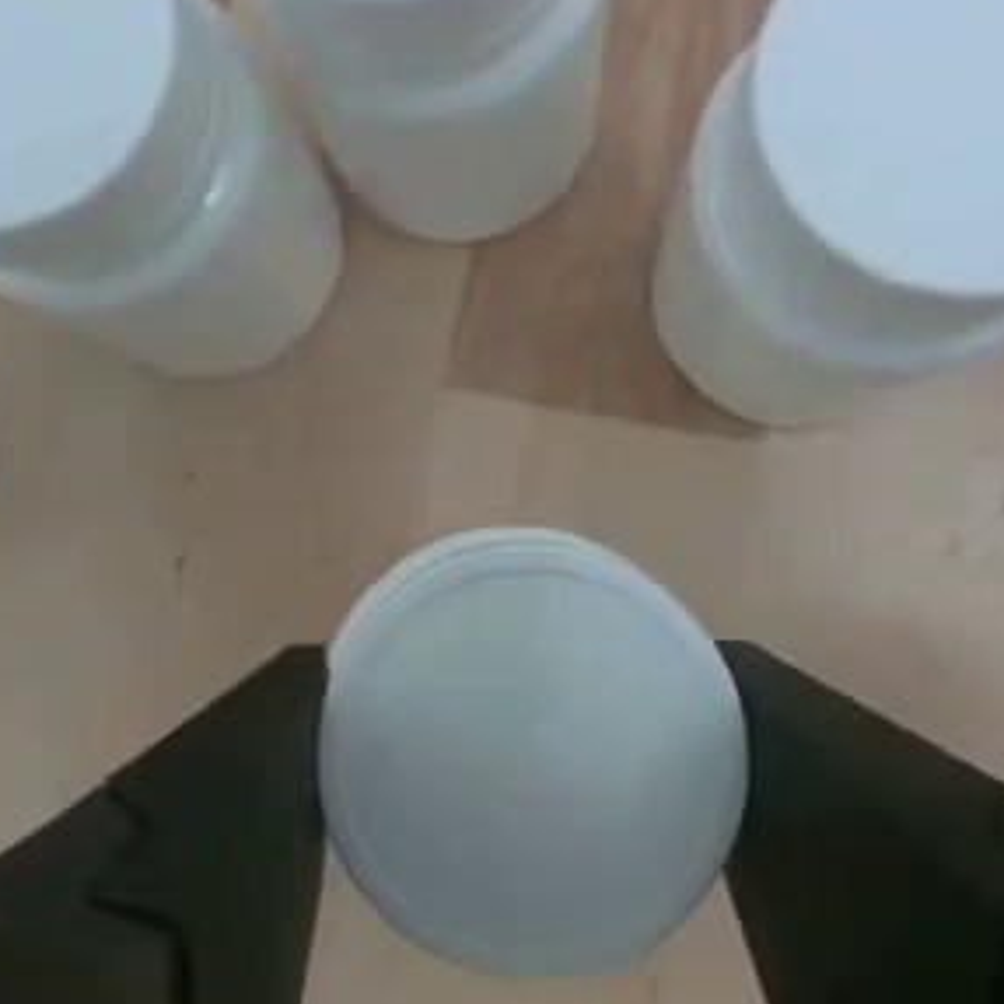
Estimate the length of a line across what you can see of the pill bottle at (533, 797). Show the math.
Real size ≈ 3.7 cm
Endpoints: (533, 529), (533, 977)
Size in the image = 977 - 529 = 448 px
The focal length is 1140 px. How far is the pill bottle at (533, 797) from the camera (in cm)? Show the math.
Depth = focal length × real size / size in the image = 1140 × 3.7 / 448 = 9.4 cm
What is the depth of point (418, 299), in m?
0.17
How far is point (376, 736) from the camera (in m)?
0.09
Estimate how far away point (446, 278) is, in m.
0.17
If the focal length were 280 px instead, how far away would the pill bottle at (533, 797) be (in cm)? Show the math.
Depth = focal length × real size / size in the image = 280 × 3.7 / 448 = 2.3 cm
